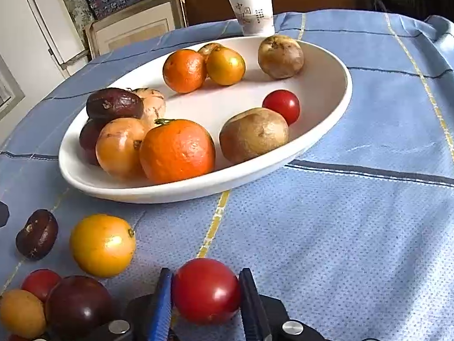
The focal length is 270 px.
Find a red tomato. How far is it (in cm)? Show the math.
Position in the image: (204, 286)
Edge pixels: (206, 258), (206, 324)
Size in pixels = 324 - 258 = 66 px
Physical size ≈ 2.9 cm
Depth = focal length × physical size / size in pixels = 270 × 2.9 / 66 = 11.9 cm
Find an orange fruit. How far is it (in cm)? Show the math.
Position in the image: (179, 149)
Edge pixels: (140, 159), (212, 141)
Size in pixels = √((212 - 140)² + (159 - 141)²) = 74 px
Physical size ≈ 4.3 cm
Depth = focal length × physical size / size in pixels = 270 × 4.3 / 74 = 15.7 cm
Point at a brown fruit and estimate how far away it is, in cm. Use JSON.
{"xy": [35, 240], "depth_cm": 17.6}
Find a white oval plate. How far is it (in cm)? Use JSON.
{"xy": [321, 87], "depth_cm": 19.5}
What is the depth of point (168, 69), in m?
0.245
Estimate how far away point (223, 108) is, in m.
0.232
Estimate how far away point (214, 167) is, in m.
0.165
